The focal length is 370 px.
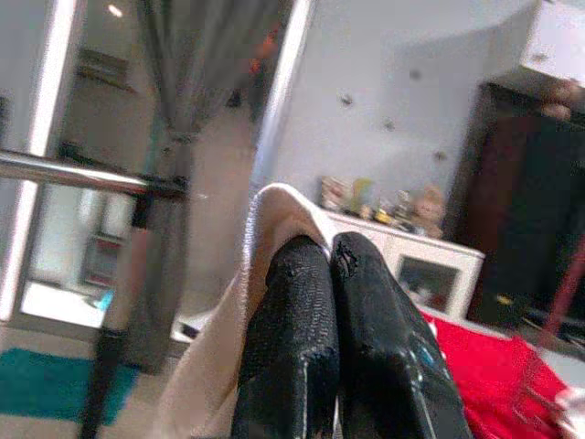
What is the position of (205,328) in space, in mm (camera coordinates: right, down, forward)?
(-25, 30, 101)

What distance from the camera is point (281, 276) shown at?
0.069 meters

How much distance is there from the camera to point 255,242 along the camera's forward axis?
0.087 metres

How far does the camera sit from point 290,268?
70 millimetres

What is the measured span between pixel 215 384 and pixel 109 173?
0.395 m

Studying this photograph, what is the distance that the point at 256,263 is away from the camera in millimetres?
86

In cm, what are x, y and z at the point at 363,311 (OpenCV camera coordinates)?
(1.2, 1.6, 6.3)

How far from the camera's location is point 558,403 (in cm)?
52.9

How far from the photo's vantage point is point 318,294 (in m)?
0.064

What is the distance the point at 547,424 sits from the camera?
51.1cm

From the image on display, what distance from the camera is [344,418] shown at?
0.064 m

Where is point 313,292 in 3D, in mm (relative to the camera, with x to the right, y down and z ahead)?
(3, 13, 64)

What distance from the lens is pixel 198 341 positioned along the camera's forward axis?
0.337ft
